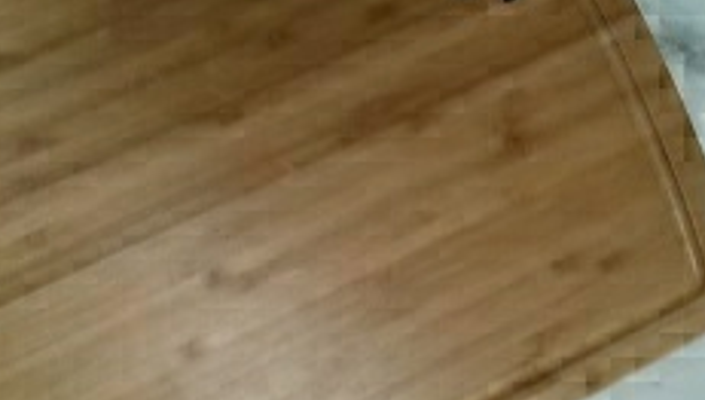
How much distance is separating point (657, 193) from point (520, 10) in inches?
3.93

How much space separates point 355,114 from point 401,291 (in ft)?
0.25

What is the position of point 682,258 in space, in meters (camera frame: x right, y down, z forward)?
(0.141, 0.025, 0.413)

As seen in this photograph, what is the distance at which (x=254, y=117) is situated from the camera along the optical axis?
0.40 meters

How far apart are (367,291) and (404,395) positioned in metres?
0.04

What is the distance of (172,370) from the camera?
0.38 m

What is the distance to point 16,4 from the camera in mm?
389

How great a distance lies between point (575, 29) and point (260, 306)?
185mm

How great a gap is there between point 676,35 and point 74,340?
303 mm

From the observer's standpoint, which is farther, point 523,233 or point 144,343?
point 523,233

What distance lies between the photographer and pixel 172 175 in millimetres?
388

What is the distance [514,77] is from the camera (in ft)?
1.36

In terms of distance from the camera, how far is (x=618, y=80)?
0.42 m

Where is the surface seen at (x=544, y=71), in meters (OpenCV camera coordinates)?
(0.085, -0.057, 0.416)

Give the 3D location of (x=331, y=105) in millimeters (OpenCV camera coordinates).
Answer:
(-9, -40, 400)

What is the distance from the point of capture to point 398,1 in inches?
16.17

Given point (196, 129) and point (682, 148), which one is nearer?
point (196, 129)

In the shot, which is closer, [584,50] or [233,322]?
[233,322]

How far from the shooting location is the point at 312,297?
38.9 cm

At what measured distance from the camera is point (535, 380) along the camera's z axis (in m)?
0.40

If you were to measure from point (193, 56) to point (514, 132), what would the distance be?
14.2cm
